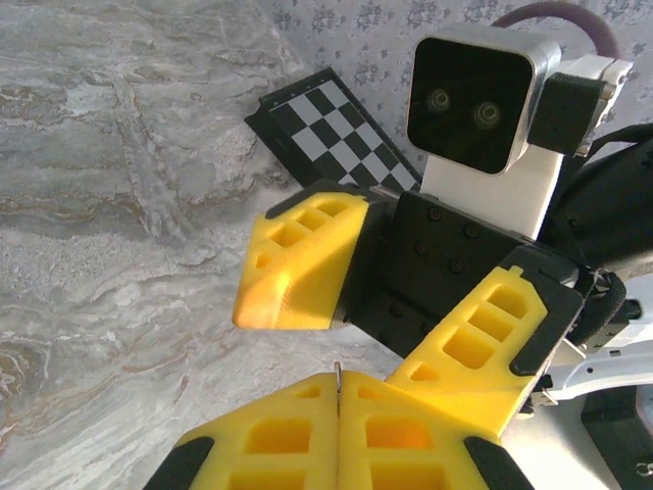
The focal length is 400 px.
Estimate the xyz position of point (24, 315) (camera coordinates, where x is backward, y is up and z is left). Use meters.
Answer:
(-0.291, -0.052, 0.225)

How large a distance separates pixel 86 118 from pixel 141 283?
173 millimetres

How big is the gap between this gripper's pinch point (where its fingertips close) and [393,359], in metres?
0.420

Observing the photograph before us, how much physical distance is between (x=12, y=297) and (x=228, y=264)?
176 mm

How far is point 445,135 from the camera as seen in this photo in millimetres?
148

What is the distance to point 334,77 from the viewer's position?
23.73 inches

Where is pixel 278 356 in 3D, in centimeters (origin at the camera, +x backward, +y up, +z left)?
(-40.1, -11.1, 5.4)

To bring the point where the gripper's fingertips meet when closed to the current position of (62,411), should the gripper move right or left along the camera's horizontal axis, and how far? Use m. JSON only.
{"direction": "left", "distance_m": 0.192}

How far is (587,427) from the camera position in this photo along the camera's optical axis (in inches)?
26.81

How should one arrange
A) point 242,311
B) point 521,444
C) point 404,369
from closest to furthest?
point 404,369 → point 242,311 → point 521,444

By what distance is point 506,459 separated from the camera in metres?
0.056

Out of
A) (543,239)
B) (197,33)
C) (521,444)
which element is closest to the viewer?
(543,239)

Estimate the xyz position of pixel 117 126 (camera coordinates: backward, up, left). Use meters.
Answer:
(-0.399, 0.120, 0.215)

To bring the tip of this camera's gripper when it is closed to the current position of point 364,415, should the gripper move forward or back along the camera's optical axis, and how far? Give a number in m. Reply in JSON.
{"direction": "back", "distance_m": 0.024}

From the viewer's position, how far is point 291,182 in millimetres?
513

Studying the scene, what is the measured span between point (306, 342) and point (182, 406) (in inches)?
5.59

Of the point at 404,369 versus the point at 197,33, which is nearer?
the point at 404,369

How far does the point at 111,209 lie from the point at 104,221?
0.014 m

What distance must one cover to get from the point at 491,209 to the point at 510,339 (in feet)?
0.223

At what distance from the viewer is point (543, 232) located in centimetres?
20.2

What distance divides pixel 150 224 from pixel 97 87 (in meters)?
0.158

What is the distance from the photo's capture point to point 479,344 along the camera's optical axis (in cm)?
10.4

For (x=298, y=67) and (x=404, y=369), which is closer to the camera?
(x=404, y=369)

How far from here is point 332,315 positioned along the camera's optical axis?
169 mm

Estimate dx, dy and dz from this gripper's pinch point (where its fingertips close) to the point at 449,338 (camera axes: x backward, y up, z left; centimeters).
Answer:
(-1.1, 1.1, -2.9)

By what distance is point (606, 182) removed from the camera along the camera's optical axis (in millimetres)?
184

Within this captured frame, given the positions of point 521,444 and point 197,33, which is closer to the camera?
point 197,33
